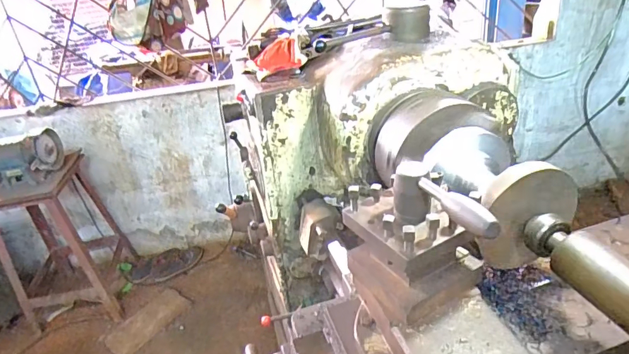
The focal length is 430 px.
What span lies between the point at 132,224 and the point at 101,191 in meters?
0.24

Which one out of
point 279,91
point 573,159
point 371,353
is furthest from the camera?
point 573,159

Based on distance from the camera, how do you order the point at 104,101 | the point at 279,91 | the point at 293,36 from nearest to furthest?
the point at 279,91 < the point at 293,36 < the point at 104,101

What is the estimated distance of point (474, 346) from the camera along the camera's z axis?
530mm

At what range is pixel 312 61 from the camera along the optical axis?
105.4 cm

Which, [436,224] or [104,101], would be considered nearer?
[436,224]

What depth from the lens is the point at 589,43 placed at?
2157mm

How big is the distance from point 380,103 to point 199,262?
178.5 cm

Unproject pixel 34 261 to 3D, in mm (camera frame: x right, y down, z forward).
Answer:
(-1470, 442, 2271)

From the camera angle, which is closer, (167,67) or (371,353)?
(371,353)

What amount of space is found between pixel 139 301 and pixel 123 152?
0.74 meters

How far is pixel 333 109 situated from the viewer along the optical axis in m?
0.90

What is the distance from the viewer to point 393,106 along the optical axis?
85.2 cm

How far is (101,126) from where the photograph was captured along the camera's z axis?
202.7cm

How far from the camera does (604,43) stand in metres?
2.16

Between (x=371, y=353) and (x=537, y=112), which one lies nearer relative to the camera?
(x=371, y=353)

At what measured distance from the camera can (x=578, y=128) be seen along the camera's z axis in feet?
7.93

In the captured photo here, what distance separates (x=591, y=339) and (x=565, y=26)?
2.01 m

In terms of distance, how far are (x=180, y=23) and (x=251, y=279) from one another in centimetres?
126.8

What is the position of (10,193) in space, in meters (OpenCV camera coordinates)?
(-1.218, 0.064, 1.734)

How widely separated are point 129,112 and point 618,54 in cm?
246.4

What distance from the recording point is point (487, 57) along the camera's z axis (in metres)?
0.91

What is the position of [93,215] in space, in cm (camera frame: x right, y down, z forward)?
(-114.1, 19.7, 223.7)
